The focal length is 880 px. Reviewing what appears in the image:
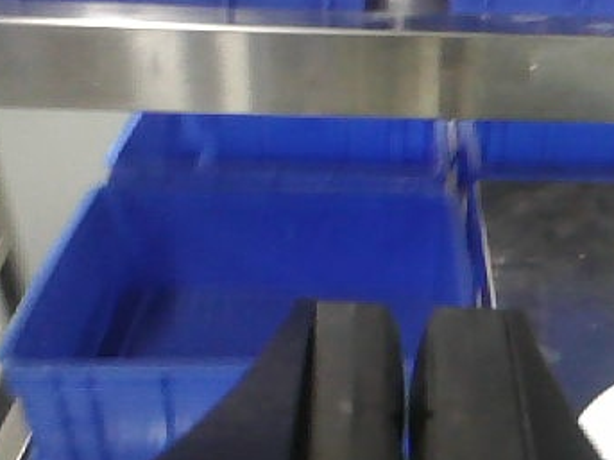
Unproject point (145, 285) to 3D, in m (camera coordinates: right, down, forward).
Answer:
(-0.194, 0.066, 1.111)

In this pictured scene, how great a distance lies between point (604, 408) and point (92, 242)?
0.710 m

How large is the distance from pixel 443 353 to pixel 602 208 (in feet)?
1.524

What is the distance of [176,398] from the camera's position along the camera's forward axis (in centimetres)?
80.0

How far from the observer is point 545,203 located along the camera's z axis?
543mm

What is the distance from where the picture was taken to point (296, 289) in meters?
1.100

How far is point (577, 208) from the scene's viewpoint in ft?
1.763

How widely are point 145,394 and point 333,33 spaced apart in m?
0.409

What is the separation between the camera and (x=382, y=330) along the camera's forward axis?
0.113 meters

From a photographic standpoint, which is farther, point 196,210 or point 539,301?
point 196,210

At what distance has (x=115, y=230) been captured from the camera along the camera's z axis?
41.56 inches

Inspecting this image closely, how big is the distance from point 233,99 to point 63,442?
16.91 inches

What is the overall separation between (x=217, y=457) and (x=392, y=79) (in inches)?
18.46

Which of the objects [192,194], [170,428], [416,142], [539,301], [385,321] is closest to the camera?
[385,321]

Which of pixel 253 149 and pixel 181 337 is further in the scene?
pixel 253 149

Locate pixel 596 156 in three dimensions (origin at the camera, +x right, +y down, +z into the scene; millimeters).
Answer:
(380, -96, 1138)

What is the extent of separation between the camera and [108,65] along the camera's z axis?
1.795 feet

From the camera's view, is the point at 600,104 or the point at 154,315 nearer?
the point at 600,104

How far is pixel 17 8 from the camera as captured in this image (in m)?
0.559

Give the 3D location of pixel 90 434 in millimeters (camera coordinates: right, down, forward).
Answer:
(-191, 180, 832)

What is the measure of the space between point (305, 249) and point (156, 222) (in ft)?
0.579

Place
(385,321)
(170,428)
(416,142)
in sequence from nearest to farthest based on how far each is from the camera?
(385,321)
(170,428)
(416,142)

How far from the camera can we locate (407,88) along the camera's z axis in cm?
53.6
